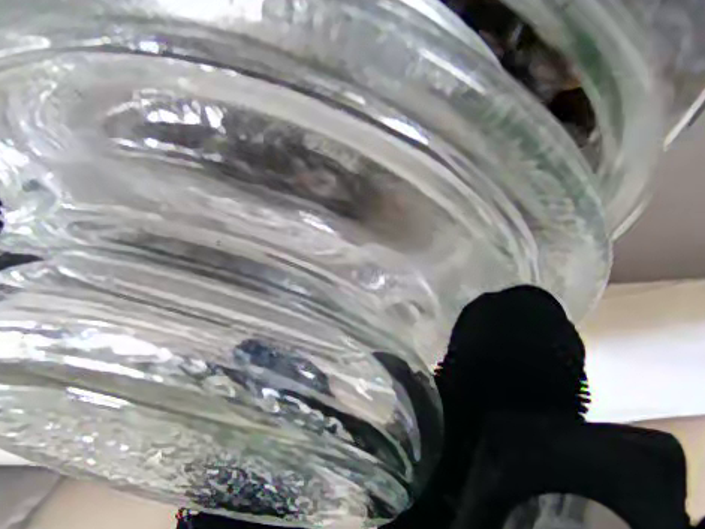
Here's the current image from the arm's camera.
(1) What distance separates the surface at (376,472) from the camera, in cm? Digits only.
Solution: 10.2
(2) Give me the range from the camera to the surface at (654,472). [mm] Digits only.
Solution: 80
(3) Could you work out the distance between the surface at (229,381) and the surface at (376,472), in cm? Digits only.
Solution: 2.2
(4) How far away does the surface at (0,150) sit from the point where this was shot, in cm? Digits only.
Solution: 9.7
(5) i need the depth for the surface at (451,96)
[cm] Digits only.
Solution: 9.1
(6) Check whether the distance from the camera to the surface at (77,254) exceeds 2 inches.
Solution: Yes.
